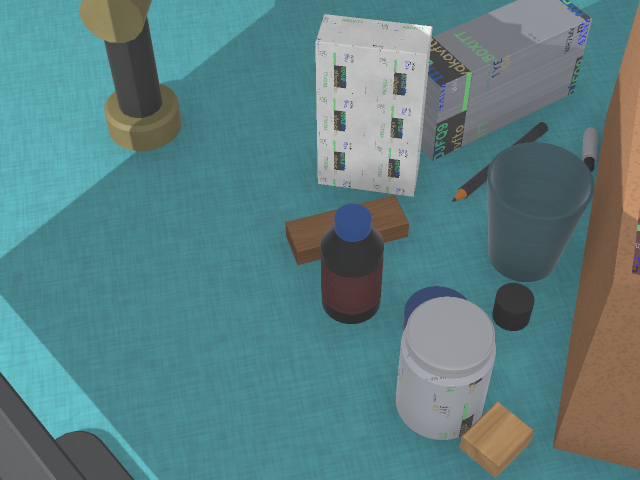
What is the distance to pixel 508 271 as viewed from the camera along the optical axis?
34.89 inches

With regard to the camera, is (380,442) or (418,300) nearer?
(380,442)

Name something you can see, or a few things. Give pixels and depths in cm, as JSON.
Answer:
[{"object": "bottle", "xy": [351, 266], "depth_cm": 80.3}, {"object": "jar", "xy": [445, 367], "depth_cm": 71.0}]

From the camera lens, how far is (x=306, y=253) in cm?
89.6

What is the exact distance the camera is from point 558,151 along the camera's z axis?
85.8 cm

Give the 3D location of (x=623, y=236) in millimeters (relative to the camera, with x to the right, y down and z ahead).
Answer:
(198, -2, 640)

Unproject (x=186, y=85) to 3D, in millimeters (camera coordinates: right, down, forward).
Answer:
(-145, -168, 1067)

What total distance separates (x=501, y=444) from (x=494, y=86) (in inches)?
14.51

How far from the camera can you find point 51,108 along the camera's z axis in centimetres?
104.6

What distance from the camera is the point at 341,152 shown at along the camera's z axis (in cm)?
93.1

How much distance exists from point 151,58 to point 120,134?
3.51 inches

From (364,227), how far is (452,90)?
212 millimetres

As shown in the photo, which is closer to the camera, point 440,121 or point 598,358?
point 598,358

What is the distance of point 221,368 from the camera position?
32.95 inches

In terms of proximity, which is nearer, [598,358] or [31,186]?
[598,358]

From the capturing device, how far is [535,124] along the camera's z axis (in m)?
1.023

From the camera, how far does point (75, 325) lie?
867 millimetres

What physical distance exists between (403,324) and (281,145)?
253 mm
